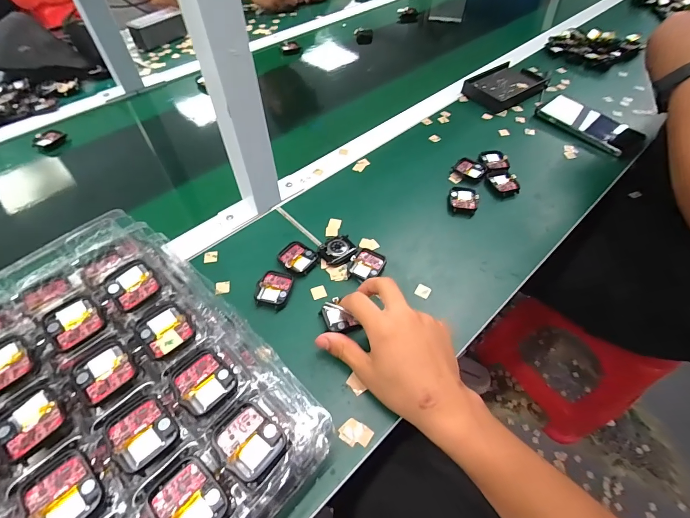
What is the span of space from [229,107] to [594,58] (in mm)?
770

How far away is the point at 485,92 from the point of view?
25.49 inches

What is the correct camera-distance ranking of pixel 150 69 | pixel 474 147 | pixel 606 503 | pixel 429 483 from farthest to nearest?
pixel 606 503
pixel 150 69
pixel 474 147
pixel 429 483

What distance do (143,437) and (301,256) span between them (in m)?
0.238

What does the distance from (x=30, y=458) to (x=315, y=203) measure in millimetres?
374

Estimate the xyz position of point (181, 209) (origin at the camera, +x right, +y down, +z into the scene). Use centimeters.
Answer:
(-39.5, -12.0, 84.0)

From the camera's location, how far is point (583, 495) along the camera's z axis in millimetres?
304

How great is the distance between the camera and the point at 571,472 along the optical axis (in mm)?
968

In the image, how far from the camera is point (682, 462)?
96.0 cm

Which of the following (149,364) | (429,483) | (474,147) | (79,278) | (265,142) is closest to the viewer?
(149,364)

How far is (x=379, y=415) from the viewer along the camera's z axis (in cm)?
32.1

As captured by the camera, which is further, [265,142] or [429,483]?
[265,142]

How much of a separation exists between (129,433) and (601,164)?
67.0 centimetres

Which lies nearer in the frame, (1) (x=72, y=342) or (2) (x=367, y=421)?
(1) (x=72, y=342)

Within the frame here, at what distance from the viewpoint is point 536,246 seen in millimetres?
441

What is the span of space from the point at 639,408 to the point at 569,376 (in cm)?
19.1

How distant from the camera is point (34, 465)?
219 mm

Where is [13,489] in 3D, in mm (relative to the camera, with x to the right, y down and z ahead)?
(-201, 139, 211)

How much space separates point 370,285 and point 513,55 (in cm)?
67.9

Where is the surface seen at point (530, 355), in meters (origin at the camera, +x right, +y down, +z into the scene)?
(0.605, 0.315, 1.137)

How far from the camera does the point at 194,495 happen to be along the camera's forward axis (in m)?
0.217

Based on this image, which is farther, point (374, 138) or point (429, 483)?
point (374, 138)

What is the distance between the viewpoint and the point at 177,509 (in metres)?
0.212
